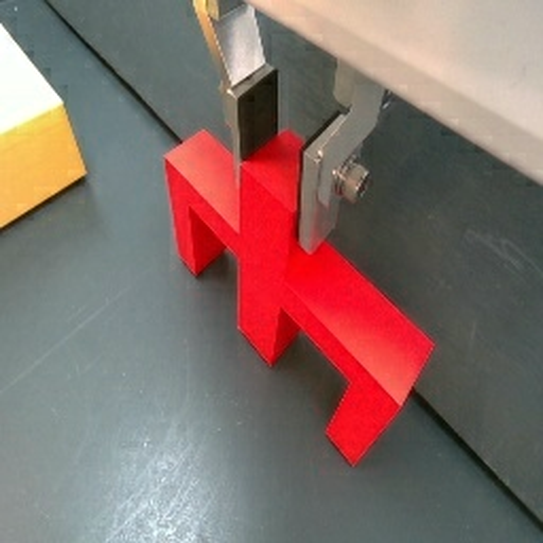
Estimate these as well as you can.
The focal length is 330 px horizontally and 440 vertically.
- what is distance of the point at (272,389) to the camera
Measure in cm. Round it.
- The camera is 20 cm from the point at (272,389).
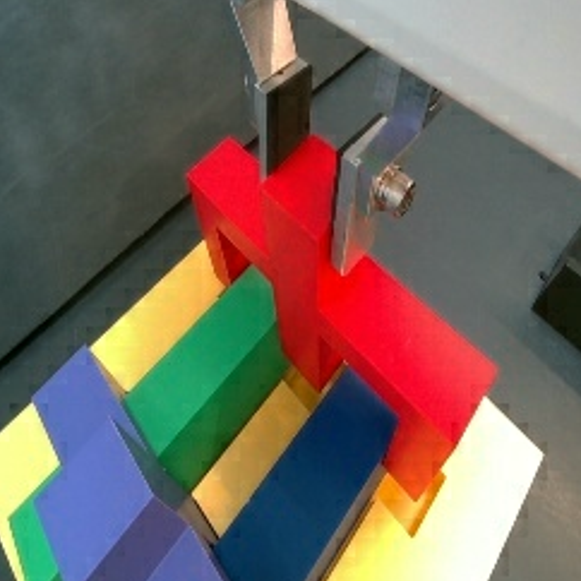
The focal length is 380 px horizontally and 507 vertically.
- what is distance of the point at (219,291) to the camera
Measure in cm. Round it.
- The camera is 25 cm from the point at (219,291).
